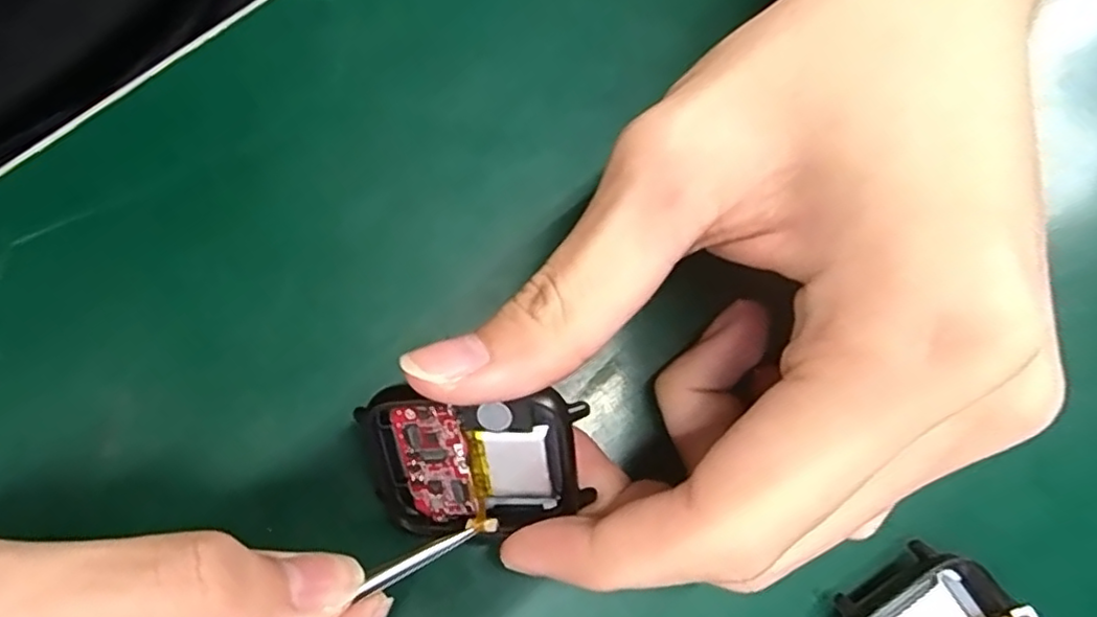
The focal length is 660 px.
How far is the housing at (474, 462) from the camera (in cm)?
14.5
